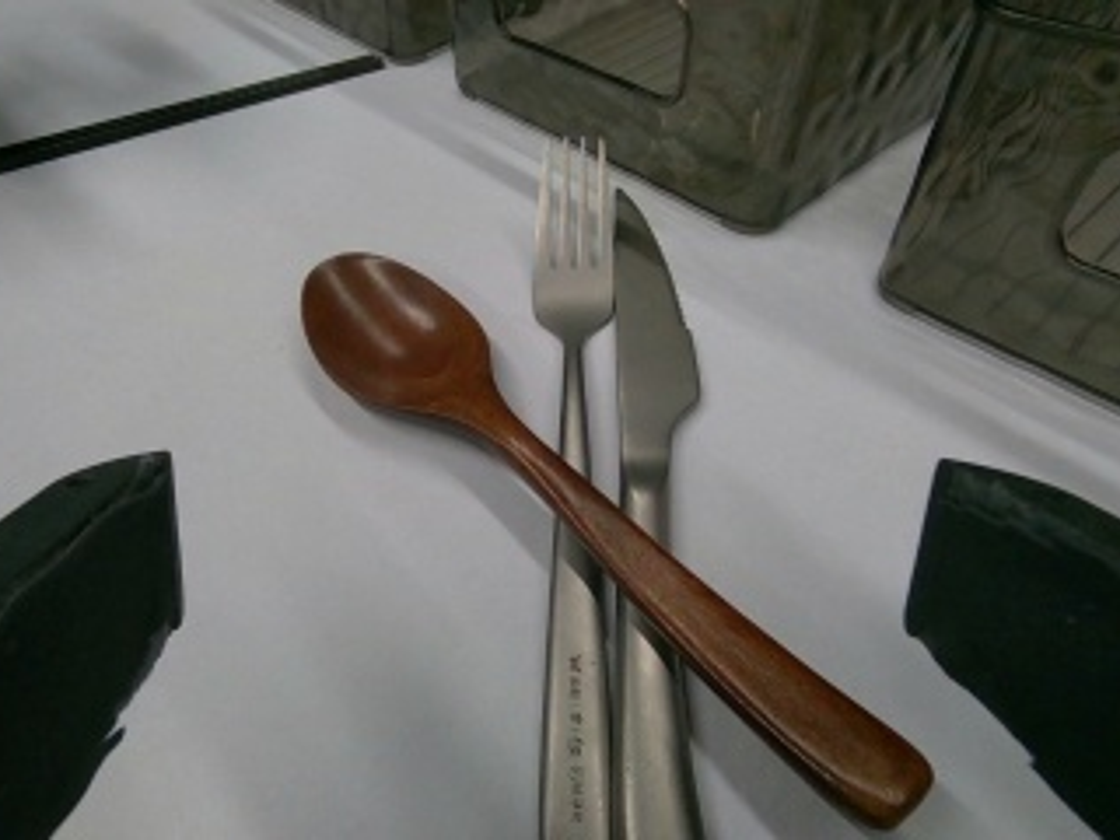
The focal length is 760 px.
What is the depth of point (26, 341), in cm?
23.5
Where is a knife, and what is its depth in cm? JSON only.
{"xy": [649, 656], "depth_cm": 14.4}
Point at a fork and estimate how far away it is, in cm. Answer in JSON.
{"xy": [575, 225], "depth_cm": 24.1}
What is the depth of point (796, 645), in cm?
14.8
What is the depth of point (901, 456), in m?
0.17
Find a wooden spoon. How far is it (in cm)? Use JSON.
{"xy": [397, 337], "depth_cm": 19.1}
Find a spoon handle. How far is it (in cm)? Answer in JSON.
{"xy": [838, 743], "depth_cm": 11.9}
